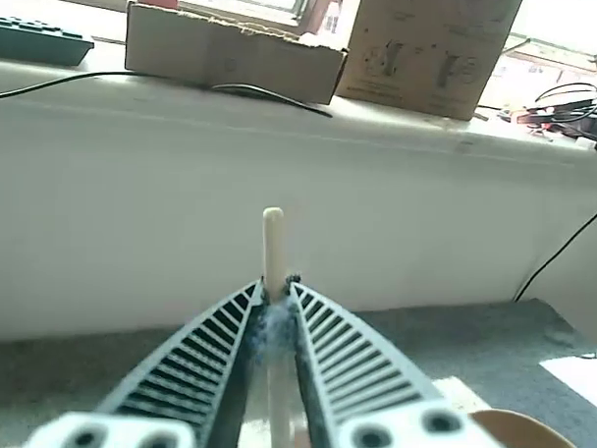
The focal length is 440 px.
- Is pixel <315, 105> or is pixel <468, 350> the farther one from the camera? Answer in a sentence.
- Pixel <468, 350> is farther.
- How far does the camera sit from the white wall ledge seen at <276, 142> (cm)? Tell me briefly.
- 44.6 cm from the camera.
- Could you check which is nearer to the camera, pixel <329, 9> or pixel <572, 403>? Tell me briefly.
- Pixel <572, 403>, it seems.
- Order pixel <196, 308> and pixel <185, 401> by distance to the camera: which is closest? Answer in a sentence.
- That would be pixel <185, 401>.
